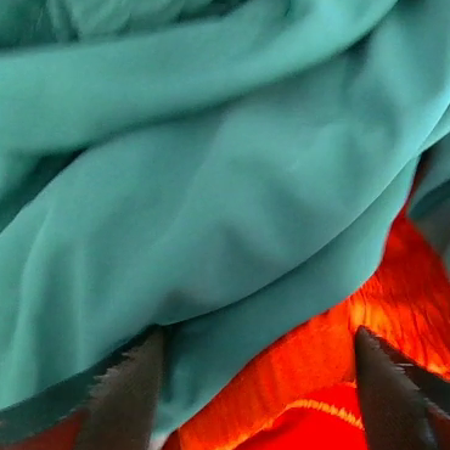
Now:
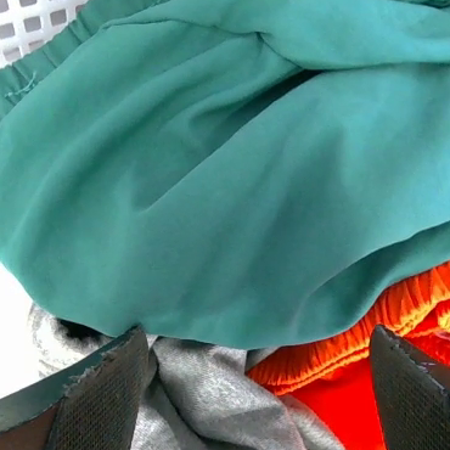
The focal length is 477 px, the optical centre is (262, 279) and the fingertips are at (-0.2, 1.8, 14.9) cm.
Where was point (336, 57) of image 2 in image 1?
[65, 136]
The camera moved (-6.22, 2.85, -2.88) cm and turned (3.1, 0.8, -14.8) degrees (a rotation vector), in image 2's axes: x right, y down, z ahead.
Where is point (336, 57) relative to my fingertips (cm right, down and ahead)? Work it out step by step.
Match in image 1: (65, 136)
Lens distortion: small
With the camera's turn undone = (65, 136) rotated by (-3.1, -0.8, 14.8) degrees = (100, 117)
Disparity in x = 100 - 336 = -236 px
Pixels from centre = 100 - 262 = -162 px
Depth = (focal length * move right - pixels from centre * move ahead) / disparity = (477 * (-6.22) - (-162) * (-2.88)) / (-236) = (-2966.94 - 466.56) / (-236) = -3433.5 / (-236) = 14.5 cm
Right of the camera = (x - centre x) * depth / focal length = (336 - 262) * 14.5 / 477 = 2.2 cm
Down from the camera = (y - centre y) * depth / focal length = (57 - 279) * 14.5 / 477 = -6.7 cm
From the fingertips = (right, down, depth) - fingertips = (2.2, -6.7, 14.5) - (-0.2, 1.8, 14.9) = (2.4, -8.5, -0.4) cm
Between the fingers? no
